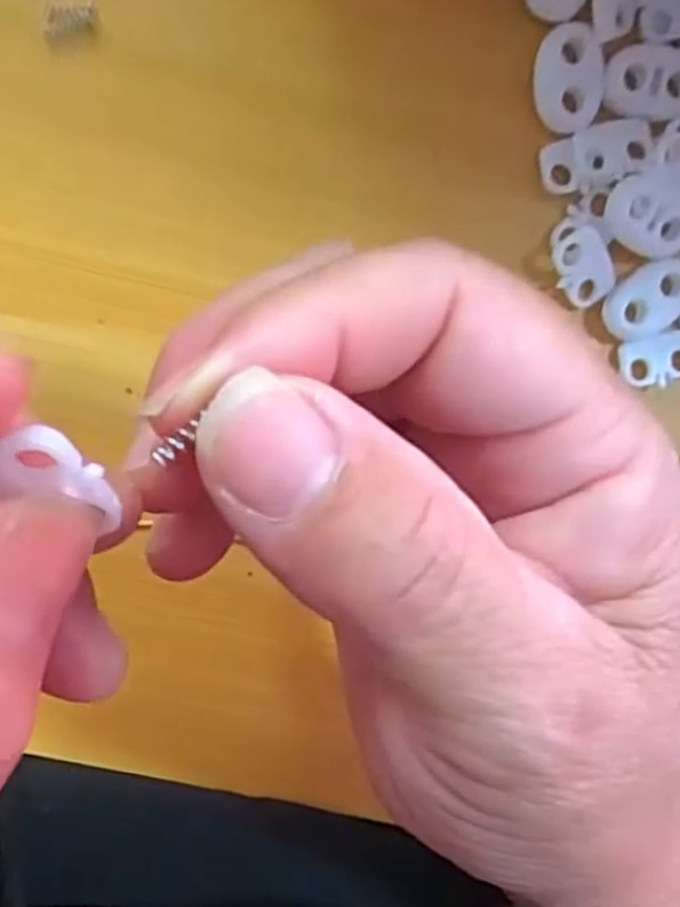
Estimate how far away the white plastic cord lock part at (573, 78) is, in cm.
18.8
